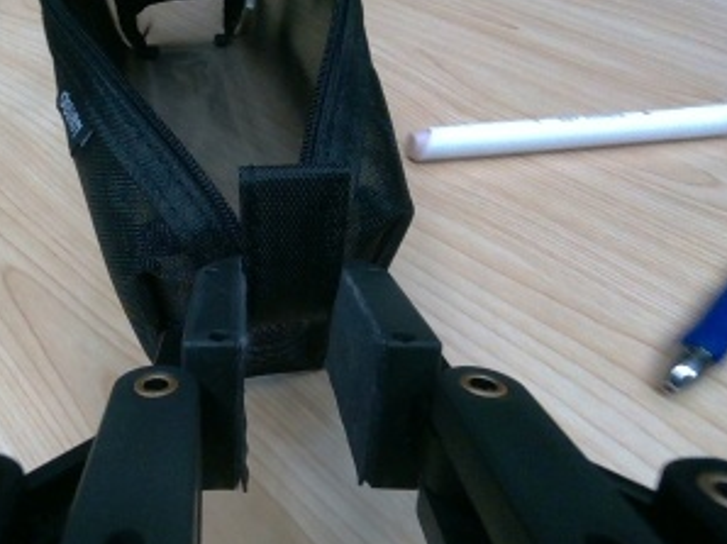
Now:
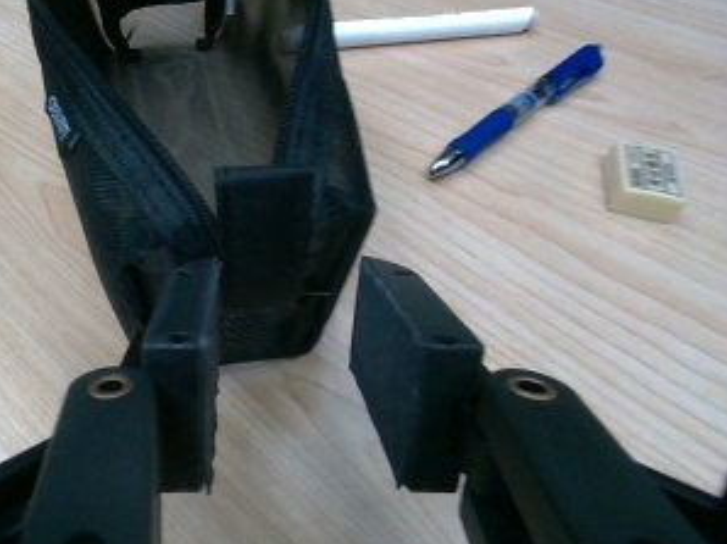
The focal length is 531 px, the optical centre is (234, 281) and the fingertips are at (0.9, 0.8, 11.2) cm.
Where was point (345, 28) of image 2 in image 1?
[497, 129]
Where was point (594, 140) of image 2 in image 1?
out of view
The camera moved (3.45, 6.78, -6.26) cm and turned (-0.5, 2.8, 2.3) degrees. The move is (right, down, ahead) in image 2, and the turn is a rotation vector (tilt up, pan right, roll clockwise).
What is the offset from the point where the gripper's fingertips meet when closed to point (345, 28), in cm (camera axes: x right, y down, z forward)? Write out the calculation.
Match in image 1: (497, 129)
Lens distortion: small
Corrected for the turn = (497, 129) rotated by (0.5, -2.8, -2.3) degrees = (460, 118)
Disparity in x = 460 - 345 = 115 px
Pixels from centre = 460 - 234 = 226 px
Depth = (focal length * move right - pixels from centre * move ahead) / disparity = (531 * 3.45 - 226 * (-6.26)) / 115 = (1831.95 - (-1414.76)) / 115 = 3246.71 / 115 = 28.2 cm
Right of the camera ≈ 5.9 cm
Down from the camera ≈ -13.6 cm
From the fingertips = (right, down, depth) - fingertips = (5.9, -13.6, 28.2) - (0.9, 0.8, 11.2) = (5.0, -14.4, 17.0) cm
Between the fingers? no
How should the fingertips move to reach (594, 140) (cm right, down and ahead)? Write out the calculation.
Match in image 1: out of view, so can't triangulate
Depth ≈ 23.9 cm
Right of the camera ≈ 16.4 cm
Down from the camera ≈ -6.4 cm
From the fingertips = (right, down, depth) - fingertips = (16.4, -6.4, 23.9) - (0.9, 0.8, 11.2) = (15.5, -7.2, 12.7) cm
Between the fingers? no
